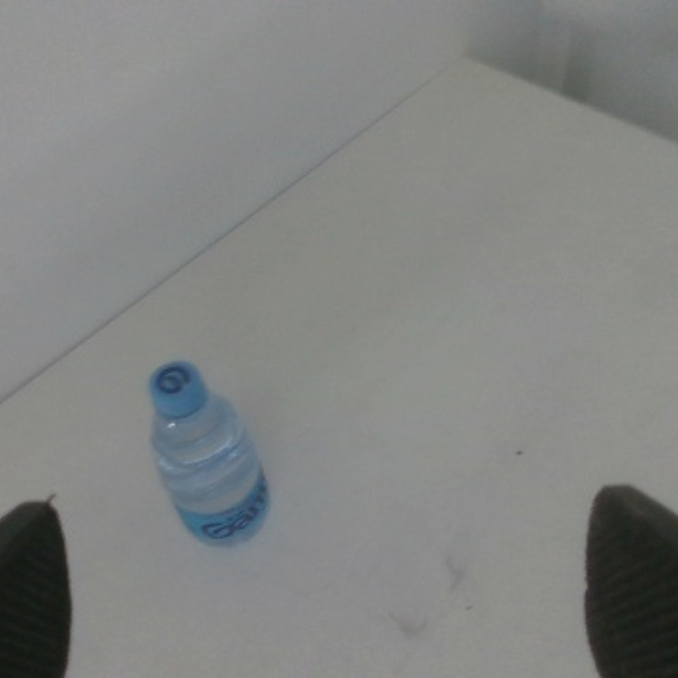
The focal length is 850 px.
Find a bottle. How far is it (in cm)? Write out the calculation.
Location: (208, 462)
Edge pixels: (161, 474), (245, 432)
Apparent size = sqrt((245 - 161)**2 + (474 - 432)**2) = 94 px
Actual size ~ 5.8 cm
Depth = focal length * actual size / apparent size = 850 * 5.8 / 94 = 52.4 cm
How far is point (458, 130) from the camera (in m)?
0.851
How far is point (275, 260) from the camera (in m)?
0.784
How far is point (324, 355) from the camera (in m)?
0.706
